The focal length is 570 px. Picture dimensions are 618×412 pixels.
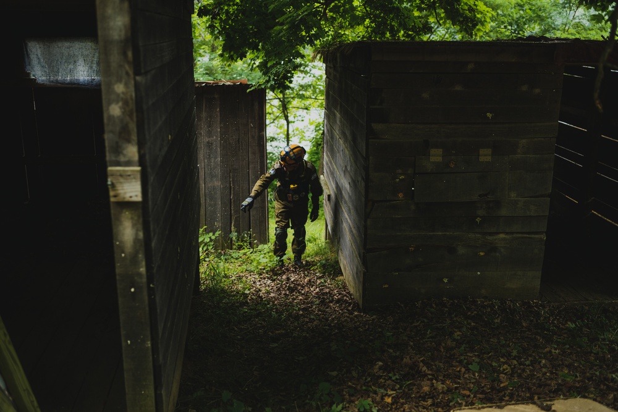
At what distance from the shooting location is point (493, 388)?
4.64 m

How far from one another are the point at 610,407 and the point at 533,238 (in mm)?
2221

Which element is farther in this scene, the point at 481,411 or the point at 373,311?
the point at 373,311

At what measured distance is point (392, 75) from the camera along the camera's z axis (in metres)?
5.62

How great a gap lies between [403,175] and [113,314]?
312 cm

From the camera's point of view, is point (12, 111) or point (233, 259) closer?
point (12, 111)

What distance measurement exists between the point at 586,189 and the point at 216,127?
5659 mm

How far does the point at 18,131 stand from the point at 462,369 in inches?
220

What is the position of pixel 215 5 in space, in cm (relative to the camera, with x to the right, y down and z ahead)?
(-136, -291, 830)

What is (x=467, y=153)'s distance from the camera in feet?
19.3

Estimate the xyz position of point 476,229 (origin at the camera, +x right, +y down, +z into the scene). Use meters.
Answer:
(1.79, 0.25, 6.12)

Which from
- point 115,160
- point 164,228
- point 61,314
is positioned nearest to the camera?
point 115,160

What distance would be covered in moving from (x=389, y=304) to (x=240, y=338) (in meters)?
1.67

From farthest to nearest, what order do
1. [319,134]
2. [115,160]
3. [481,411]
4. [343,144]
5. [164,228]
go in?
1. [319,134]
2. [343,144]
3. [481,411]
4. [164,228]
5. [115,160]

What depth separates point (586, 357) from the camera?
515 centimetres

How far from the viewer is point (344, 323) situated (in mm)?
6129

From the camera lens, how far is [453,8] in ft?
29.7

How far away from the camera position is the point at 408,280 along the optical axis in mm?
6254

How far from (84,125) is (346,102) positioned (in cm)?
327

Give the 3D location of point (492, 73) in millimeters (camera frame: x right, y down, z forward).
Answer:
(1839, -1334, 5730)

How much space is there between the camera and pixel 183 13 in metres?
5.14

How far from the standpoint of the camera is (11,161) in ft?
21.9

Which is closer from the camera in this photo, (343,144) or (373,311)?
(373,311)
